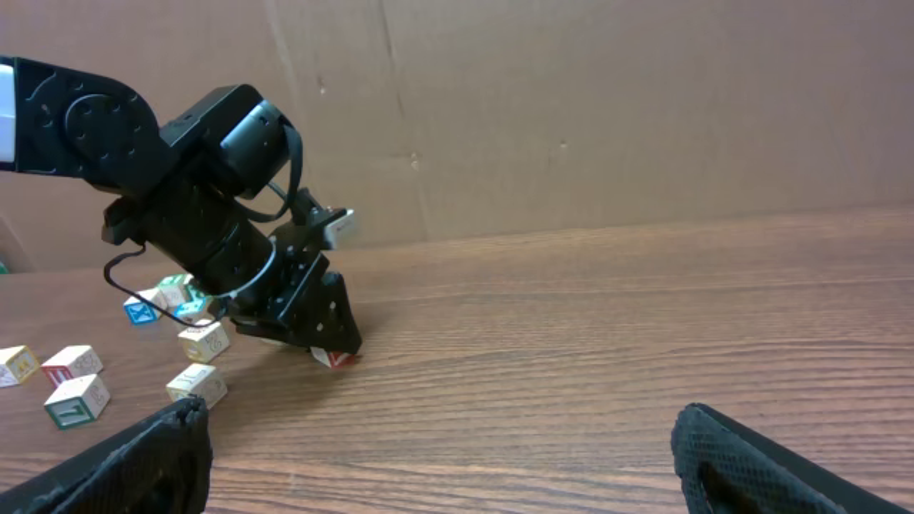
### Let me know the depth of the white cube at x=80, y=397. (in millimetres) Reply in plain English.
Its depth is about 396 mm.

### Gripper needs to go left or right to reach the white cube at x=80, y=397? Reply in plain English.
The white cube at x=80, y=397? left.

